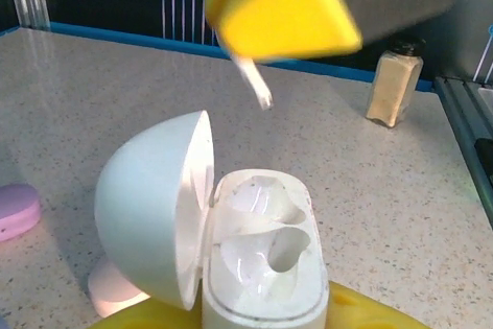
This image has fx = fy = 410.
**Would shoving the lid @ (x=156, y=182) leftward bring it closer to the middle of the picture?**
no

**The lid would vanish from the frame earliest under a pan in which direction, right or left?**
right

